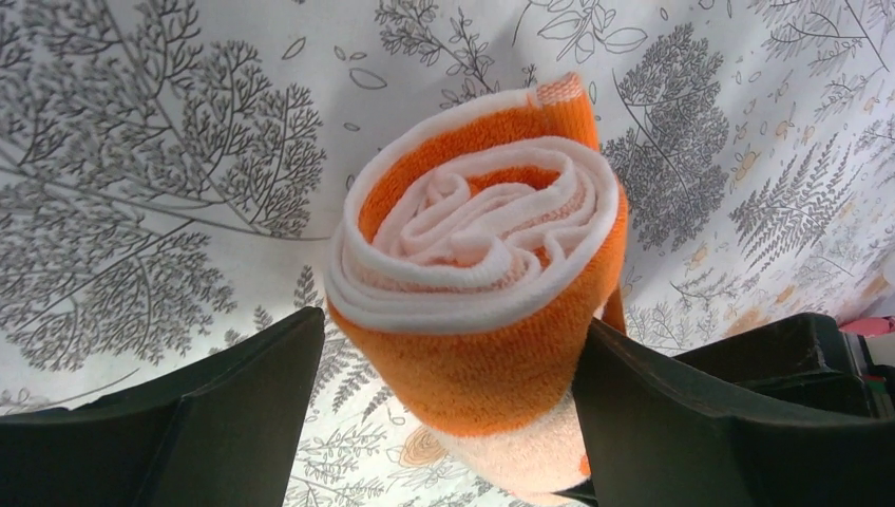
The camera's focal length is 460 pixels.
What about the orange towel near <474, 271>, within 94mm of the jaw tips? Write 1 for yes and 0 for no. 1
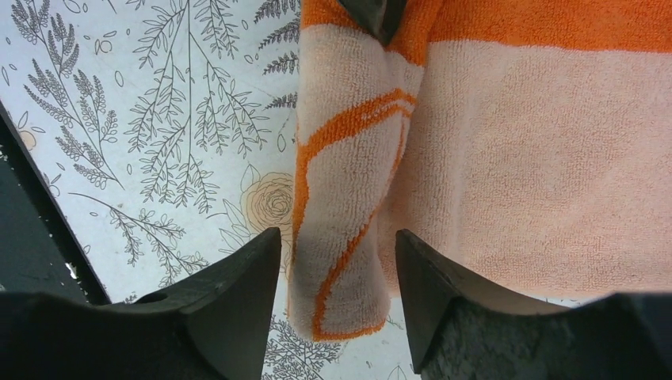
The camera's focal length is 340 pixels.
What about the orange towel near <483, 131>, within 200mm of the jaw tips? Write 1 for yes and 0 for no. 1
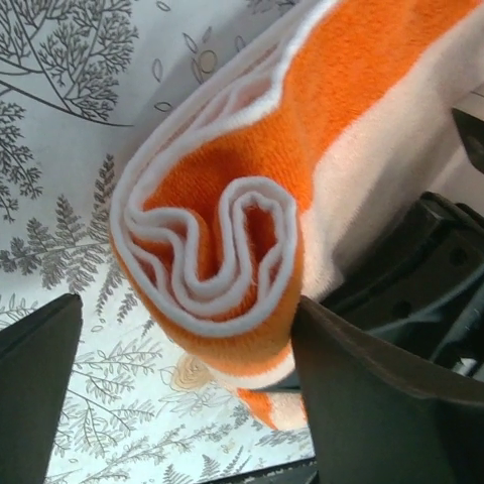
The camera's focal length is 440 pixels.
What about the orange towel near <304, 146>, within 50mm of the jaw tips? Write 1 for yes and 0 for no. 0
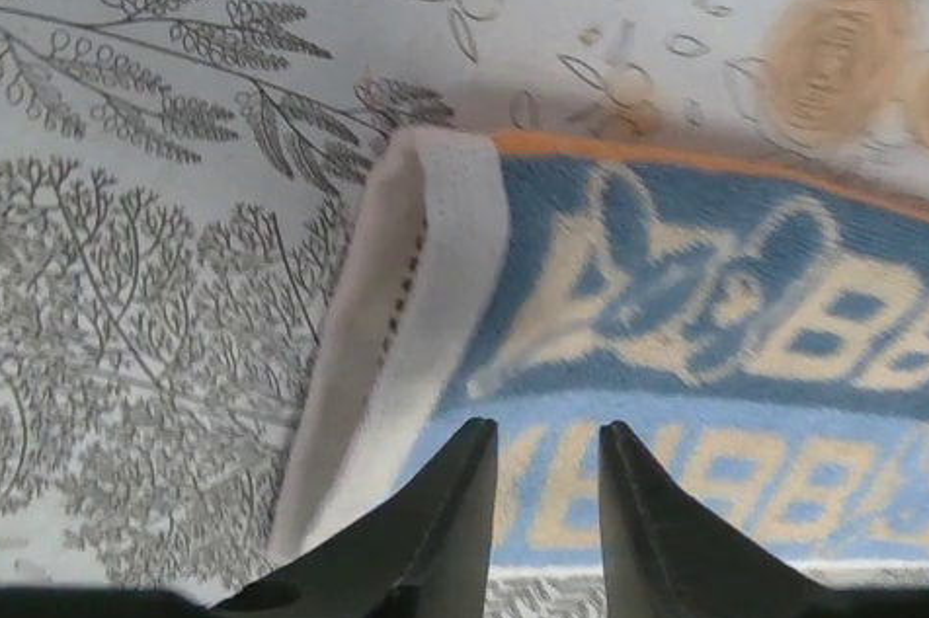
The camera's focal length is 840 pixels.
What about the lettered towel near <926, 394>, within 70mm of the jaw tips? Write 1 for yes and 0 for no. 0
